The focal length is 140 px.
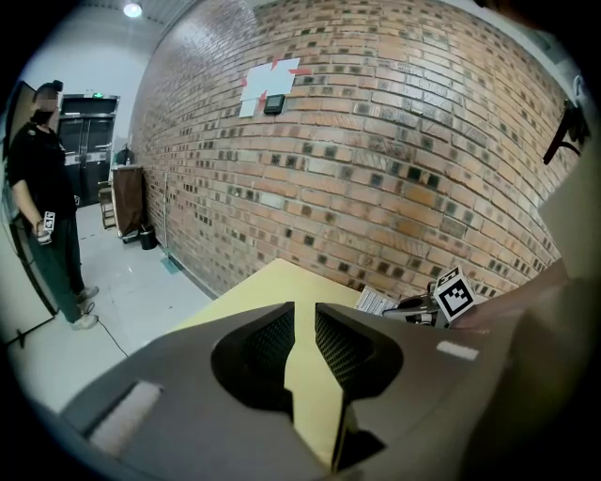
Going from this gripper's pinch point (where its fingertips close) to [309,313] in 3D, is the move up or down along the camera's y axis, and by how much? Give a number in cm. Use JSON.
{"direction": "down", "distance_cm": 18.8}

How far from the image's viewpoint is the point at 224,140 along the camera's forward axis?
0.622 metres

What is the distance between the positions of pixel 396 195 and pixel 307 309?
488mm

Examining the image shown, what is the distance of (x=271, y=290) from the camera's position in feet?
1.541

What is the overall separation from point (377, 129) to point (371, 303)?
547mm

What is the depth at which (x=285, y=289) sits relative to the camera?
492 millimetres

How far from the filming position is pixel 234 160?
0.632m

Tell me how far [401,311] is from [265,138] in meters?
0.762

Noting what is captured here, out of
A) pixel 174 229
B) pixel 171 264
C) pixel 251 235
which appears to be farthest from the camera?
pixel 171 264

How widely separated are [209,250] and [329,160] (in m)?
0.963

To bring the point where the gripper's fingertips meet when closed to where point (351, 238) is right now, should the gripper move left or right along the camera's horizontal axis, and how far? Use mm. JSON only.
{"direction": "right", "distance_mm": 180}

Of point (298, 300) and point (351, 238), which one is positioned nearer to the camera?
point (298, 300)

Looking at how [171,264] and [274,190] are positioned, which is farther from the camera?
[171,264]

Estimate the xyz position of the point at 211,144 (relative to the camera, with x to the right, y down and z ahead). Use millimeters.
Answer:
(-537, -547, 662)

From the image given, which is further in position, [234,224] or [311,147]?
[234,224]

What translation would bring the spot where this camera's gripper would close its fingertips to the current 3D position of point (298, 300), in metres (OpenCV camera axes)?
(-0.024, 0.163, 0.347)

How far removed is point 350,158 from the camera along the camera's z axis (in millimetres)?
449

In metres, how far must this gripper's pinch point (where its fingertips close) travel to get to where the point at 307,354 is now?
0.295

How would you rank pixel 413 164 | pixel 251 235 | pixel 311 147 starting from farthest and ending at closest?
pixel 251 235
pixel 311 147
pixel 413 164

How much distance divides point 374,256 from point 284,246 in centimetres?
39.3

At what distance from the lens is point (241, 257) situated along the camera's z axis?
0.795 m

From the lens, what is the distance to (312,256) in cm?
61.6

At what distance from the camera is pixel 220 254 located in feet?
2.870

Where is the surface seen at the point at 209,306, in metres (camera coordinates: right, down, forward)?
(-0.265, 0.200, 0.338)

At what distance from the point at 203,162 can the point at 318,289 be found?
0.984 m

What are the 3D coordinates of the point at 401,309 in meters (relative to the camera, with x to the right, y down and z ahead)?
(0.214, 0.159, 0.252)

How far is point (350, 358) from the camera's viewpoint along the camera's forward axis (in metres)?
0.061
